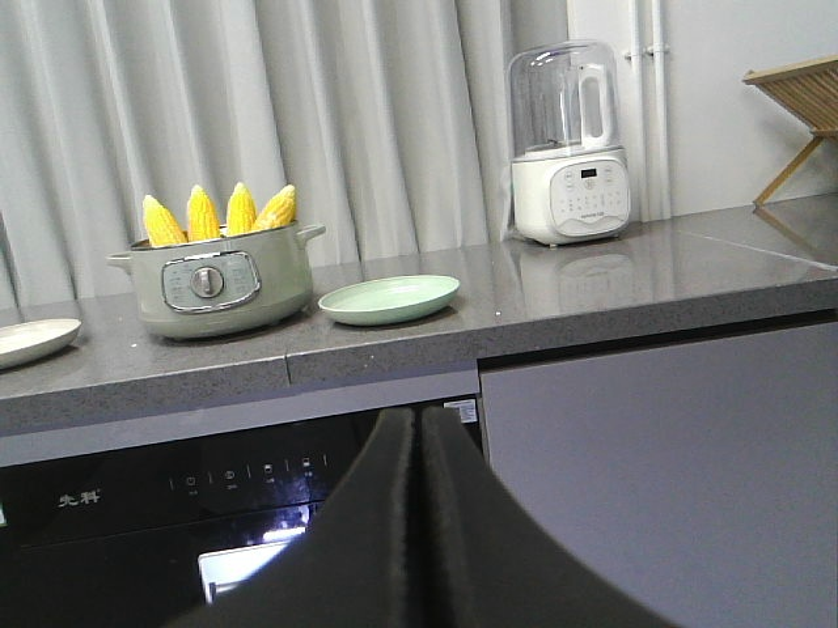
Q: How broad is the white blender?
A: 20 centimetres
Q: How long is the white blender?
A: 36 centimetres
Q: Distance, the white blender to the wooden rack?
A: 45 centimetres
